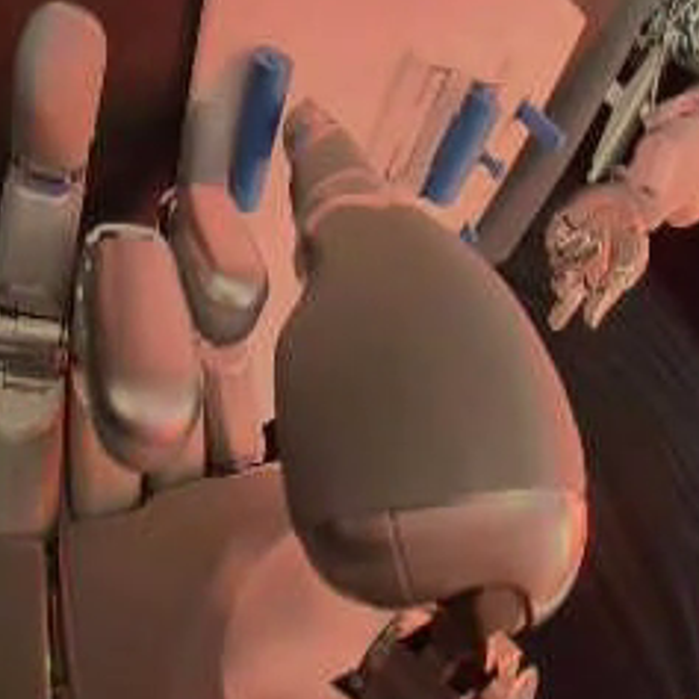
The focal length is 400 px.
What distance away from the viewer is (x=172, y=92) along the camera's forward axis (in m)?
0.104

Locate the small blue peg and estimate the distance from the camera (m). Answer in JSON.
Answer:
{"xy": [261, 125], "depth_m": 0.120}

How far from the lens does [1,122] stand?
0.227 feet

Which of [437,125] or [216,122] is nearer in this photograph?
[216,122]

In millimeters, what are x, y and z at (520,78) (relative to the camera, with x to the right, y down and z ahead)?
(147, -165, 282)

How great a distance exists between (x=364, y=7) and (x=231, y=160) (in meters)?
0.072

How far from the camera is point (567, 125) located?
20.70 inches

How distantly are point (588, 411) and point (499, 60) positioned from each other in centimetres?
134.0

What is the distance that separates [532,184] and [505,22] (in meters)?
0.408

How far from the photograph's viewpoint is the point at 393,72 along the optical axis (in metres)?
0.168

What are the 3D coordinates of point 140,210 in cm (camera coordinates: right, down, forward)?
(-7.4, -3.8, 12.5)

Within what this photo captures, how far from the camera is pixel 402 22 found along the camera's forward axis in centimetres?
15.0

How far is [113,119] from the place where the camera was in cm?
9.4

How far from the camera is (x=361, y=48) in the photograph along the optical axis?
145 mm

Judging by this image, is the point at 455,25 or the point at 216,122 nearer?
the point at 216,122

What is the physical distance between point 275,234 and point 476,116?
118 mm

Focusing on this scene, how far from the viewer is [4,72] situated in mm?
62
